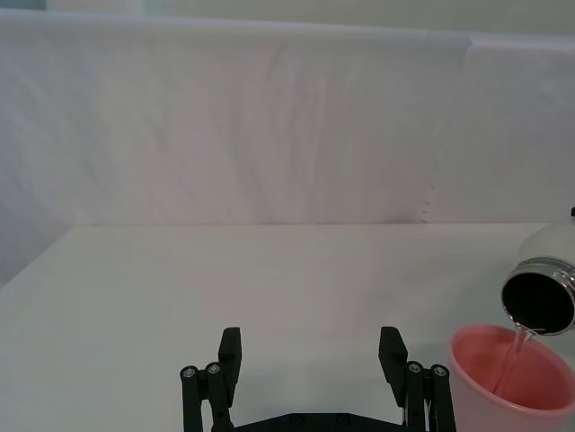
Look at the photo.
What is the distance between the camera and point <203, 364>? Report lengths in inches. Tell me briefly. From the viewpoint of this photo, point <203, 364> is 13.2 inches away.
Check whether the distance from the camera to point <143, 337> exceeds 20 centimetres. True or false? true
